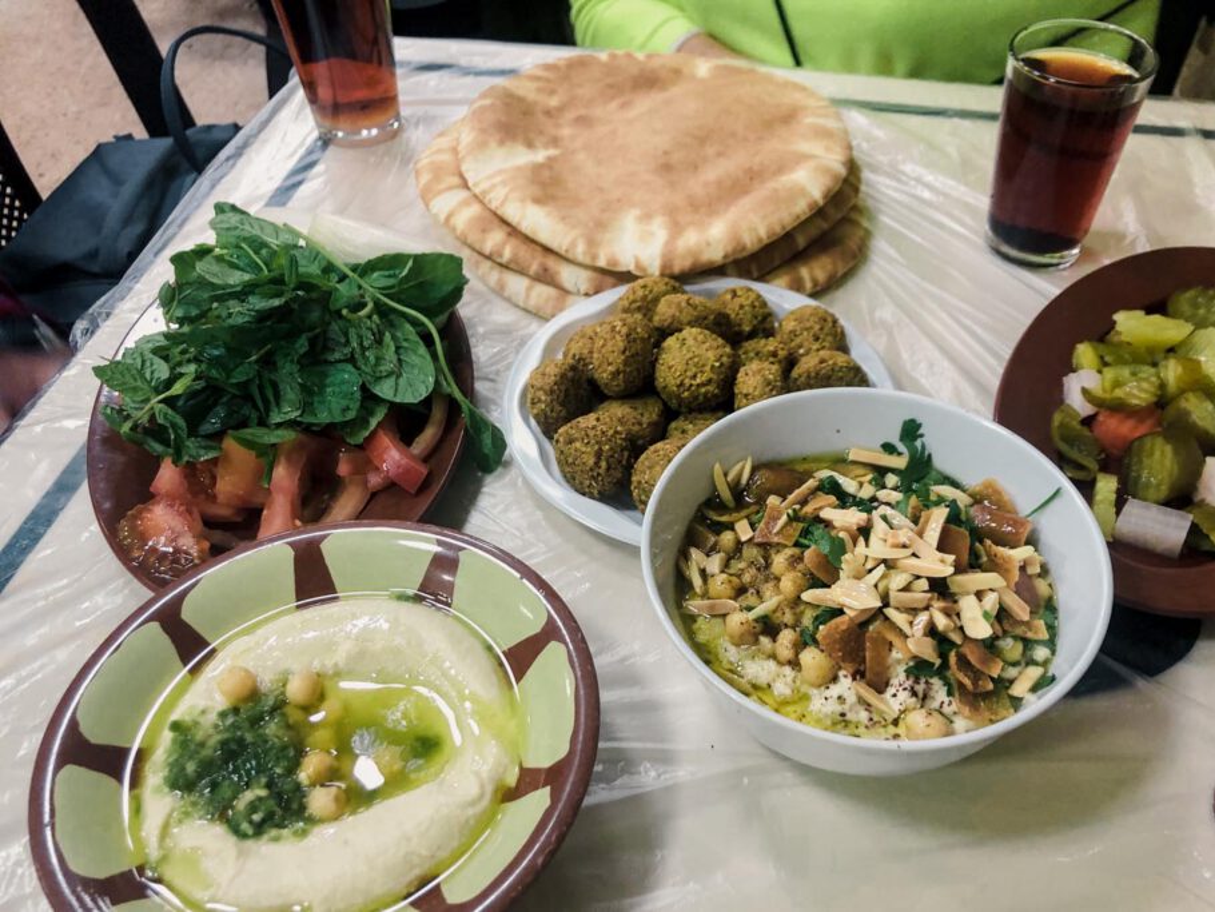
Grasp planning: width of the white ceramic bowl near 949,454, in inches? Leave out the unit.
6.6
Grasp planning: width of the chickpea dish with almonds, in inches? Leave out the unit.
5.2
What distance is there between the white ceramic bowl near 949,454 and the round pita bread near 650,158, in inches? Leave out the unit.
10.2
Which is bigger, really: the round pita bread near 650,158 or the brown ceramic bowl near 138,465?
round pita bread
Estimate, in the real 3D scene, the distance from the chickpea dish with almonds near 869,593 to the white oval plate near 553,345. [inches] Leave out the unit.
7.9
